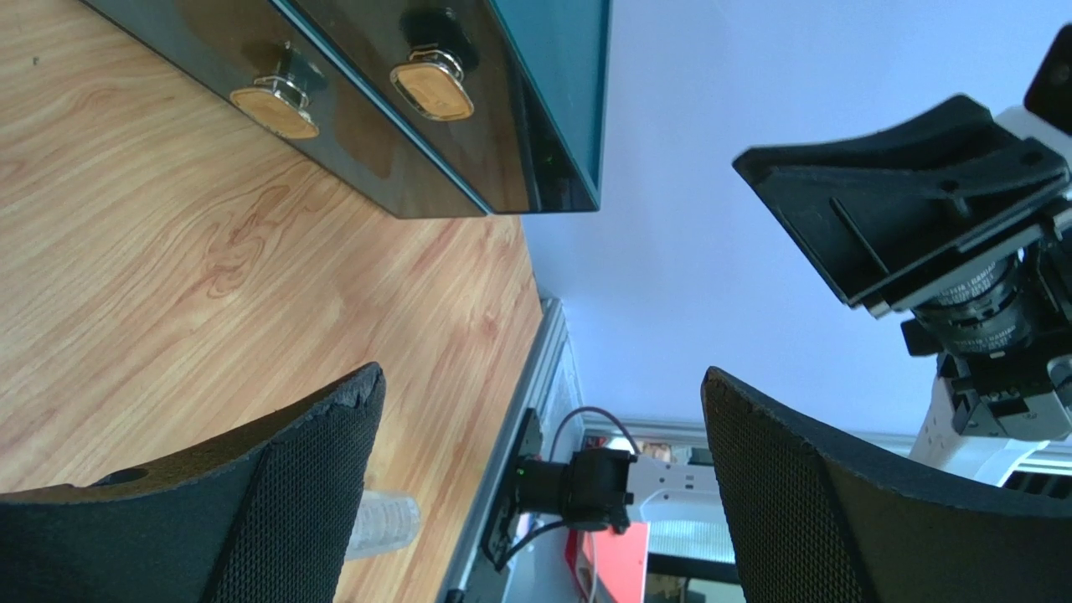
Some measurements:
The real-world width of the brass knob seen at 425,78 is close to 34 mm.
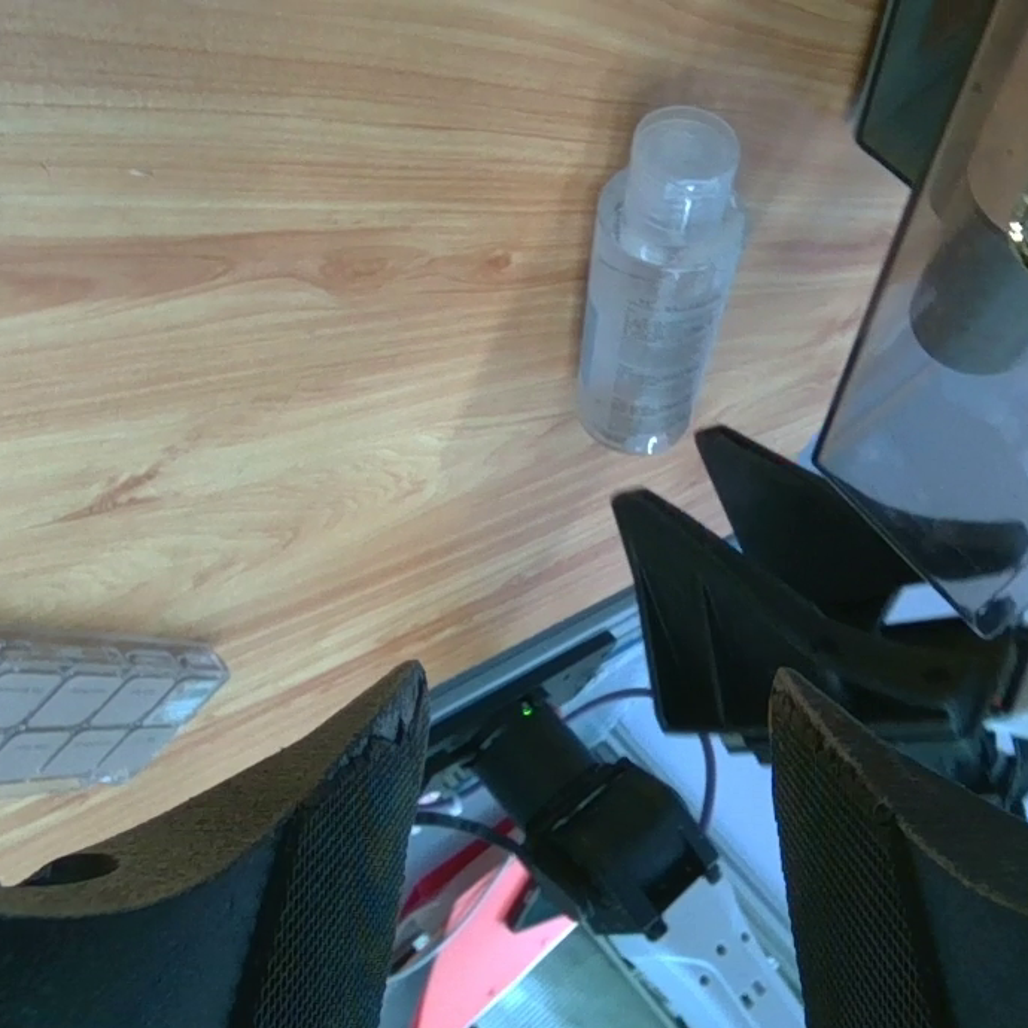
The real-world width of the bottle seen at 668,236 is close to 41 mm.
